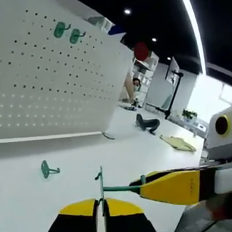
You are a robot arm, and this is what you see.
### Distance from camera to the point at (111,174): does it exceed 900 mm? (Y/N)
N

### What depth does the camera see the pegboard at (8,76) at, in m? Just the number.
0.272

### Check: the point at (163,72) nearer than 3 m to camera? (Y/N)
N

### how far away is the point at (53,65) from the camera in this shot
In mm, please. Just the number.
357

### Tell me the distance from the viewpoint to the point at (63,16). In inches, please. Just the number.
12.3

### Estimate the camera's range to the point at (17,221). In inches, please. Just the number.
5.7

